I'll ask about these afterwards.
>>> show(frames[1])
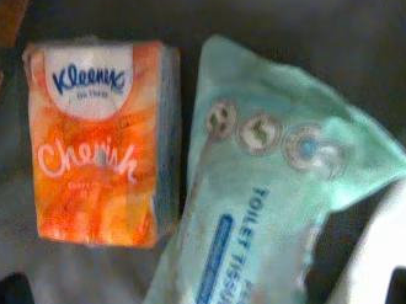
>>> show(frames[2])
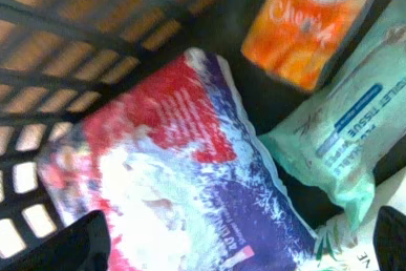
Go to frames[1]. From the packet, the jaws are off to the right as seen in the photo.
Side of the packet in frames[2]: right.
